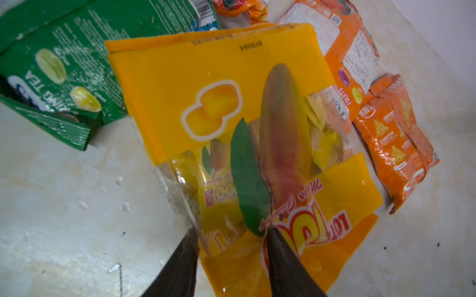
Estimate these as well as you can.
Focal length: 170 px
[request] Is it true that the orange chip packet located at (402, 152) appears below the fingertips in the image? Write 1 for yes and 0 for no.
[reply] 0.
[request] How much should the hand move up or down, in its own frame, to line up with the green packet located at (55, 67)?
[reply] Up 80 mm.
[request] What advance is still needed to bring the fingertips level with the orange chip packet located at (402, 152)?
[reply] About 105 mm.
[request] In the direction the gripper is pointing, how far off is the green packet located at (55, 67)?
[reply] About 44 mm.
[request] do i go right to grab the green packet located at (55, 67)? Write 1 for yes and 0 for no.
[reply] 0
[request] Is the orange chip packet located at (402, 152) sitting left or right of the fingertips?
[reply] Right.
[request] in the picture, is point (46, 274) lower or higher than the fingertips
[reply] Lower.
